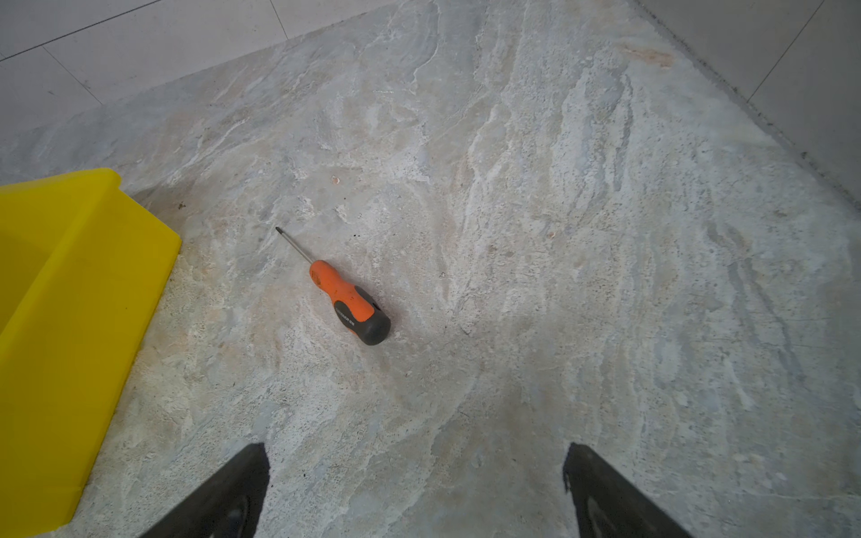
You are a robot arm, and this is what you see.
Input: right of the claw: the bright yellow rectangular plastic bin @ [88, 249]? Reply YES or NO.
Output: NO
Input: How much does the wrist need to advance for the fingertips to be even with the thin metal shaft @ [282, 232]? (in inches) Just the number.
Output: 7.2
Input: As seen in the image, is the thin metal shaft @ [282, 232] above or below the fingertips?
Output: above
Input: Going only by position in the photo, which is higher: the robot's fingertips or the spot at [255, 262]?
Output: the spot at [255, 262]
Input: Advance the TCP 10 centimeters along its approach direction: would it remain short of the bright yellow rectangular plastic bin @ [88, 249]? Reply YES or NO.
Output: YES
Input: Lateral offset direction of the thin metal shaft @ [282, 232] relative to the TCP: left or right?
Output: left
